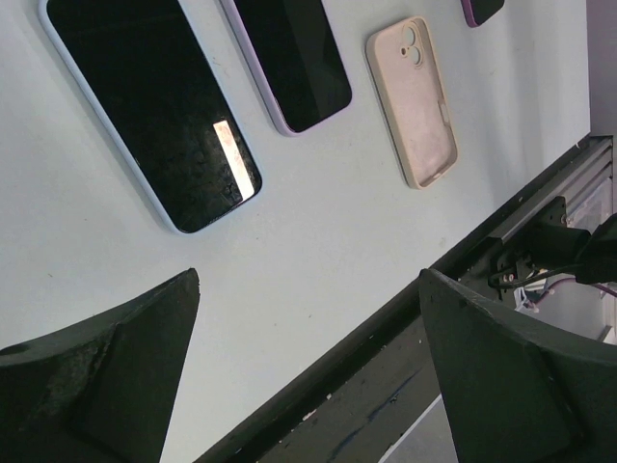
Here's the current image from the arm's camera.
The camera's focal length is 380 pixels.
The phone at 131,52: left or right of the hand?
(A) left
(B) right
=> A
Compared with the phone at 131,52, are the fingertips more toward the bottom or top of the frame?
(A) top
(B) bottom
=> B
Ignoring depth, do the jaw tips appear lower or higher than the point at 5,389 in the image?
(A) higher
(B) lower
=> A
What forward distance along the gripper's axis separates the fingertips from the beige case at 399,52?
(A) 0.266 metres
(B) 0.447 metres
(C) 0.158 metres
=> A
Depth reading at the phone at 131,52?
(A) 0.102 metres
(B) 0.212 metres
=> B
